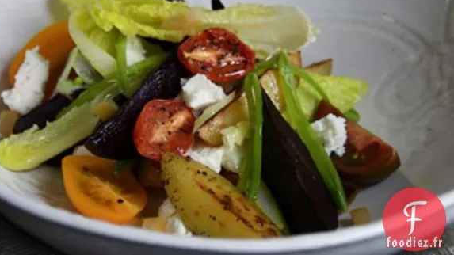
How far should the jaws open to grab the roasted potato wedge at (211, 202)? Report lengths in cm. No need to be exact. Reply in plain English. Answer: Approximately 2cm.
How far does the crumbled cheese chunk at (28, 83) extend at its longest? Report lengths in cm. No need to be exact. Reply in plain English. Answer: Somewhere around 3cm.
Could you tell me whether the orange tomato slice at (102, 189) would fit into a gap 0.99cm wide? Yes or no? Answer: no
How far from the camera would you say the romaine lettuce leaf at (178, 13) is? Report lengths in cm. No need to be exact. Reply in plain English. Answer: Looks like 46cm.
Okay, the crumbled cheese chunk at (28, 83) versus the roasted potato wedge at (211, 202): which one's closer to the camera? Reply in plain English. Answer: The roasted potato wedge is closer to the camera.
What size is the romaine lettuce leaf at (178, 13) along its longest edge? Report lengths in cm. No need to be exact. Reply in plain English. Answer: I'd say 10cm.
